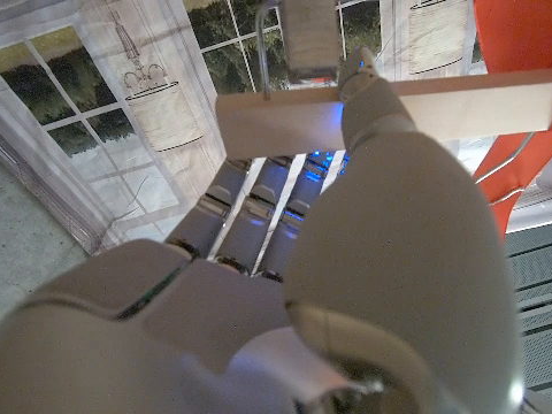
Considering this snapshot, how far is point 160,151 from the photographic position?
59.7cm

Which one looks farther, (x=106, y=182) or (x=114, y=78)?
(x=106, y=182)

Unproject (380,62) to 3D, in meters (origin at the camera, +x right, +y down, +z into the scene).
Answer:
(0.214, -0.272, 0.515)

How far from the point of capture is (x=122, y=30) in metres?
0.48

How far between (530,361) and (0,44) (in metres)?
1.98

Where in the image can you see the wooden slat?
[476,104]

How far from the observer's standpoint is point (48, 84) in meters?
0.52

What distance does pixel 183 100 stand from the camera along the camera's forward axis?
0.54 m

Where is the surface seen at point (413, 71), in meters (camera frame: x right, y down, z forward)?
(0.291, -0.262, 0.524)

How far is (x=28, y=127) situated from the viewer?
0.56m

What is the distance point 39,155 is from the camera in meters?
0.60

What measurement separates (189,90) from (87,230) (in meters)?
0.46

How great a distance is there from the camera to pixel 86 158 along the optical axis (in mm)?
605

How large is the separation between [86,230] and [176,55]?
491mm

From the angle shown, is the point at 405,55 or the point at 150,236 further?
the point at 150,236

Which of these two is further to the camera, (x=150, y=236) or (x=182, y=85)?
(x=150, y=236)

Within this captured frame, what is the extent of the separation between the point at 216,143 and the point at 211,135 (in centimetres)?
2.0

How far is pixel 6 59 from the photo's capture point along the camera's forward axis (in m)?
0.50
